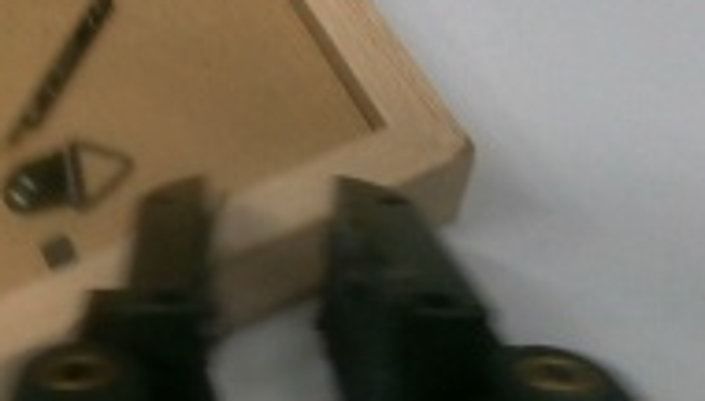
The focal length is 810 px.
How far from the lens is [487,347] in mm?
79

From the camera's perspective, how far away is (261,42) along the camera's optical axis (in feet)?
0.43

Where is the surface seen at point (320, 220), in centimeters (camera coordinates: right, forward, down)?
(-0.4, 10.3, 0.3)

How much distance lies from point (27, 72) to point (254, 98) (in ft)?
0.13

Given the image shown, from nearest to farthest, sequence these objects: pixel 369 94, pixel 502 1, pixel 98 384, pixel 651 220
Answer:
1. pixel 98 384
2. pixel 369 94
3. pixel 651 220
4. pixel 502 1

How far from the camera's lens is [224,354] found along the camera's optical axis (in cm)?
12.8

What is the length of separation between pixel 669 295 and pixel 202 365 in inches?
3.50

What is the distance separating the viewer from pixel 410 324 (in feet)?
0.25

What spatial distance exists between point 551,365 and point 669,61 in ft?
0.33

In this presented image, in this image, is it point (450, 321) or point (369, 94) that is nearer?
point (450, 321)

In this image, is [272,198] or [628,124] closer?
[272,198]

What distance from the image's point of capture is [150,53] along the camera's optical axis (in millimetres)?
132

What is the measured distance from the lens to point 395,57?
122 mm

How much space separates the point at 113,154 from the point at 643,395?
87 millimetres

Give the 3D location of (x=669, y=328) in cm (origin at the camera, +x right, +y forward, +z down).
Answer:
(4.8, 13.7, 2.0)

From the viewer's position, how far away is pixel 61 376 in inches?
2.76

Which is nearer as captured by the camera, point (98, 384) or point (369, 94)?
point (98, 384)

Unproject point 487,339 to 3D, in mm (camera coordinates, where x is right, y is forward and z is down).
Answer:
(12, 79, 13)

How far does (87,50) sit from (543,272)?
8.4cm

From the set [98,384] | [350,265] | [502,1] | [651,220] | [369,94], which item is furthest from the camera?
[502,1]

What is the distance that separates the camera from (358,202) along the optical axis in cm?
9.7

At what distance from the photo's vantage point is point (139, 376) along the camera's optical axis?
71mm
